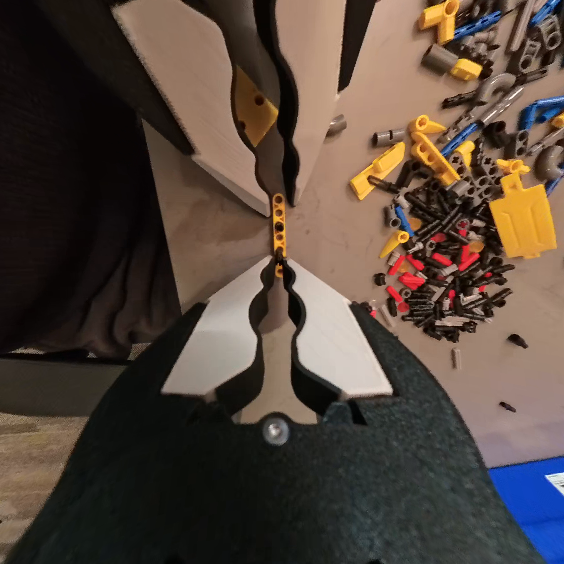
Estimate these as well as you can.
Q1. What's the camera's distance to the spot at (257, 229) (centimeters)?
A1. 16.3 centimetres

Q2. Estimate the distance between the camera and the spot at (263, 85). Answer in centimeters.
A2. 13.2 centimetres

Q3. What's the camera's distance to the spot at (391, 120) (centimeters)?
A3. 14.2 centimetres

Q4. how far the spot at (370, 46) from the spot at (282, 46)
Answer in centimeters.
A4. 8.7 centimetres

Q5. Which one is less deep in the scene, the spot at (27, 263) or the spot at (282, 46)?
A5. The spot at (282, 46)

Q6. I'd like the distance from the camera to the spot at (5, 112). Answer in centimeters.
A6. 13.9 centimetres

